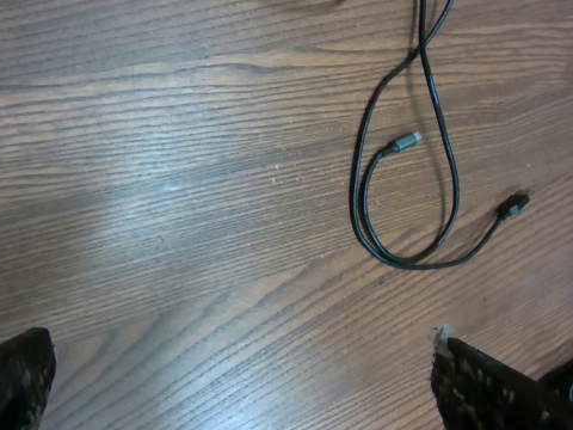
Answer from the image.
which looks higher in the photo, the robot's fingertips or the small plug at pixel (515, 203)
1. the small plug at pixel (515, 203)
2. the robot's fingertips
1
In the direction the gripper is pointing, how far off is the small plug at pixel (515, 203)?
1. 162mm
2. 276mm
2
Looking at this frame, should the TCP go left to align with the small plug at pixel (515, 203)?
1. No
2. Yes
1
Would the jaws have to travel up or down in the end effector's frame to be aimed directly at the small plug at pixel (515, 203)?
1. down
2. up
1
